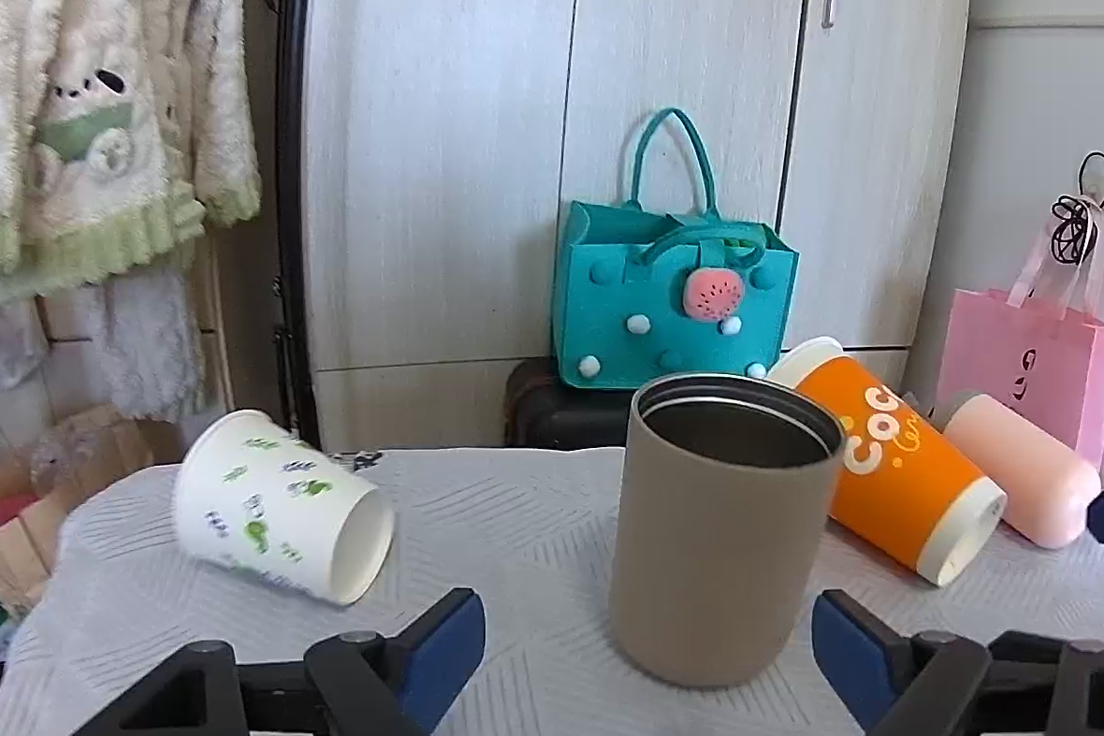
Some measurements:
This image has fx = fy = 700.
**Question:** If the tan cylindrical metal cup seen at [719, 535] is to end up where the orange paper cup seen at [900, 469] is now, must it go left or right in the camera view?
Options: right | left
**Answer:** right

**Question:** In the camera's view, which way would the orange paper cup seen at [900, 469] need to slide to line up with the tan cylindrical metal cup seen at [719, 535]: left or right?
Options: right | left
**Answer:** left

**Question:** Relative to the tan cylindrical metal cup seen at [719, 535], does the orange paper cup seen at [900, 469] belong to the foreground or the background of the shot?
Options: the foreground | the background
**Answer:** the background

